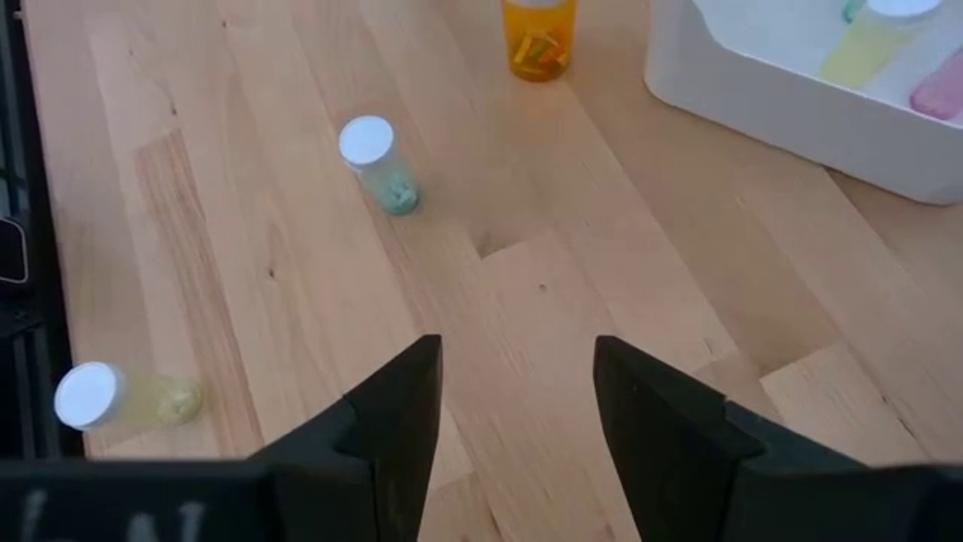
**How far are the tips of the gripper jaws from the yellowish bottle near (552, 24)? A rough figure will do. Reply in plain English.**
I estimate 0.22 meters.

